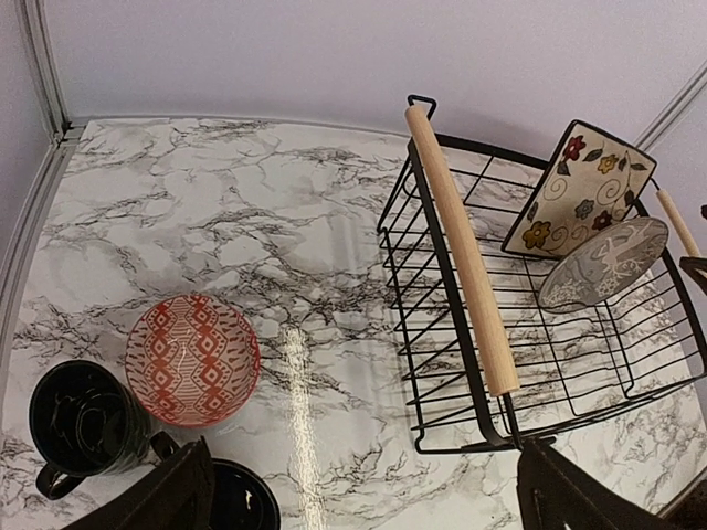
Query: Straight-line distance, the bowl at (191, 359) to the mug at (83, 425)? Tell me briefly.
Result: The distance is about 12.7 cm.
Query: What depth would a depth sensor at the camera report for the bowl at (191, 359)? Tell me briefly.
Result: Maybe 32.5 cm.
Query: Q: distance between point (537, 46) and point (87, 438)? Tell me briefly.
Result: Straight line: 78.3 cm.
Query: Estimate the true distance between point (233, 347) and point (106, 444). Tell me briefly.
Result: They're about 15.9 cm apart.
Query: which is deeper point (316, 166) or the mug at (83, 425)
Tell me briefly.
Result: Point (316, 166), by depth.
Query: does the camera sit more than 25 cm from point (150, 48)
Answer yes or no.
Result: yes
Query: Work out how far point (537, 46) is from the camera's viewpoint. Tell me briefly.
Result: Depth: 48.7 cm.
